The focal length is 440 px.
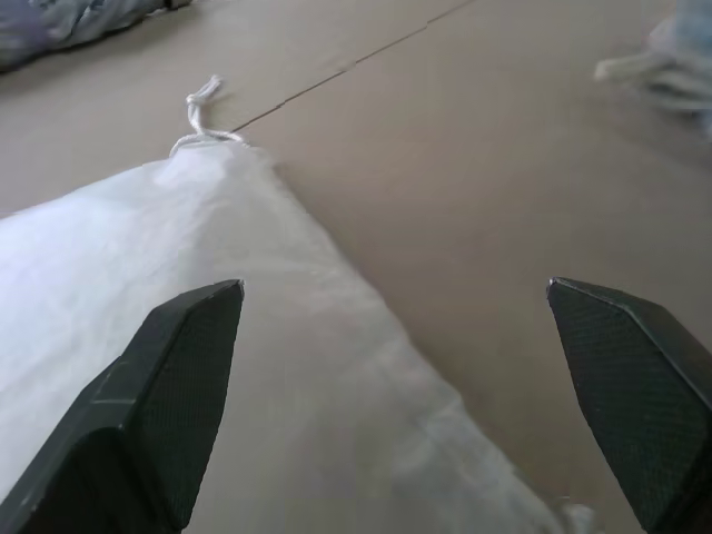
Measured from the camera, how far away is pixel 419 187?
0.628 ft

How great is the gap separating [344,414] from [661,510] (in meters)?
0.076

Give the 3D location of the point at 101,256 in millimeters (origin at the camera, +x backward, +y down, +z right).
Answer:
(-139, -4, -81)

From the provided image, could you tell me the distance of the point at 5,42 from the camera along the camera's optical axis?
268 millimetres

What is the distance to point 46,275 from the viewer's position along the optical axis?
0.439 ft

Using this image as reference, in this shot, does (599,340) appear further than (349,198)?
No

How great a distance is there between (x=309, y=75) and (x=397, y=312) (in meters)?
0.188

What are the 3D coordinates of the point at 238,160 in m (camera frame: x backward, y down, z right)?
(-0.188, -0.047, -0.050)

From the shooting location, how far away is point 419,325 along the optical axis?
14.3 cm

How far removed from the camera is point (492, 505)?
0.347 ft

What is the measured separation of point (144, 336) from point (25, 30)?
315 millimetres

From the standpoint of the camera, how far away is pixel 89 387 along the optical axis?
61mm

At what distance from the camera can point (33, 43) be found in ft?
0.908

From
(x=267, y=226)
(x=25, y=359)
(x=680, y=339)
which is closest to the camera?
(x=680, y=339)

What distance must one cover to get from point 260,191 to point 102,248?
61mm

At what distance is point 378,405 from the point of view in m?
0.124

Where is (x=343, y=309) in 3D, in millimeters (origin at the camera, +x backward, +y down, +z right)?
(-147, 14, -4)

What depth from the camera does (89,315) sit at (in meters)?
0.122

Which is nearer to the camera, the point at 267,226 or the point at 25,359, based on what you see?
the point at 25,359

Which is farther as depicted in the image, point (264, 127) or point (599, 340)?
point (264, 127)

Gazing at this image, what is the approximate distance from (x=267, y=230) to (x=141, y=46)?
0.256 m

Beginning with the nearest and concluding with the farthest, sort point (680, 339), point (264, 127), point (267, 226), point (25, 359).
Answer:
point (680, 339) < point (25, 359) < point (267, 226) < point (264, 127)

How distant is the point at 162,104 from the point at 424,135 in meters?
0.158
